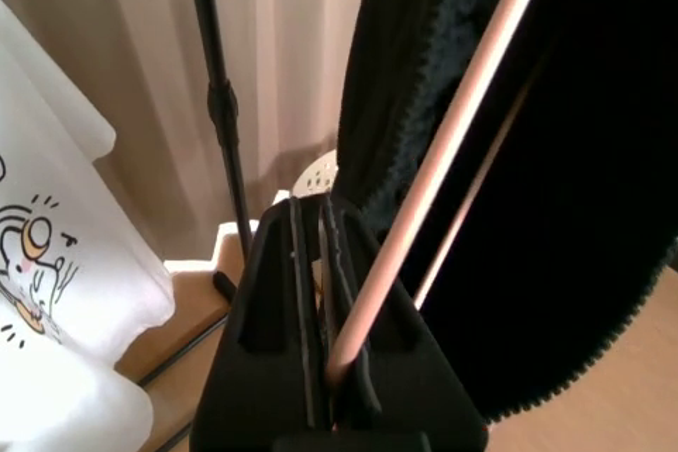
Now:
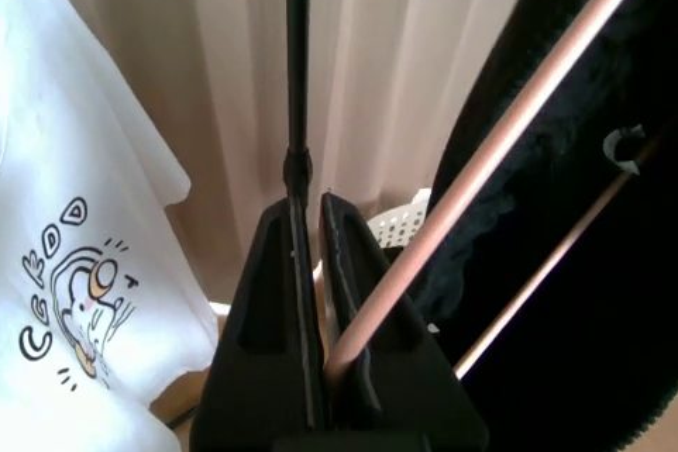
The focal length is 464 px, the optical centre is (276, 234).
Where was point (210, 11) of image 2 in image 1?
out of view
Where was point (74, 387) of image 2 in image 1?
[21, 344]
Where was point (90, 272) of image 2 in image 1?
[22, 232]
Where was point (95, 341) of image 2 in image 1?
[40, 302]
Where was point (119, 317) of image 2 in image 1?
[63, 278]
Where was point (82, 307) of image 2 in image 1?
[19, 269]
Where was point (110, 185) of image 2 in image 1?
[26, 138]
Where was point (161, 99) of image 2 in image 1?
[73, 50]
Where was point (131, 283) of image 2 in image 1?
[70, 241]
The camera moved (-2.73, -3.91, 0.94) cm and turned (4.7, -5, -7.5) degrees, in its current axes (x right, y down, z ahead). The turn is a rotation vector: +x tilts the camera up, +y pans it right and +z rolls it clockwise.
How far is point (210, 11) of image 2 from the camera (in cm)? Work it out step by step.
Same point in image 1: out of view, so can't triangulate
Depth ≈ 60.3 cm
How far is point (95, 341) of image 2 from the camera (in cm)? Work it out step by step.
Same point in image 1: (40, 302)
Lens distortion: small
Without the rotation = (40, 302) rotated by (-4.7, 5, 7.5) degrees = (77, 310)
Parallax in y = 310 - 341 = -31 px
Pixels from centre = 310 - 234 = 76 px
Depth = (focal length × move down - pixels from centre × move ahead) / parallax = (464 × (-3.91) - 76 × 0.94) / (-31) = (-1814.24 - 71.44) / (-31) = -1885.68 / (-31) = 60.8 cm
